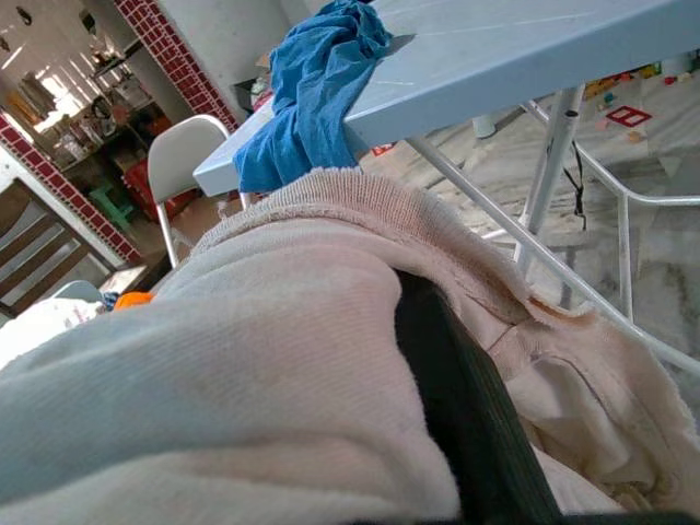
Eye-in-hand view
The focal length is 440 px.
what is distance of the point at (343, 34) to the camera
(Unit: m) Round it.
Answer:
Around 0.65 m.
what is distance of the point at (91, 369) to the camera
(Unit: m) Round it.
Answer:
Around 0.06 m.
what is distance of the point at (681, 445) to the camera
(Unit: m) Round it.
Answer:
Around 0.11 m.
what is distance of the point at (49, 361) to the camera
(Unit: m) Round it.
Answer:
Around 0.07 m.
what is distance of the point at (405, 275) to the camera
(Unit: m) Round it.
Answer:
Around 0.09 m.
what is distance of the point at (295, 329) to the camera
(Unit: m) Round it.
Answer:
Around 0.06 m.
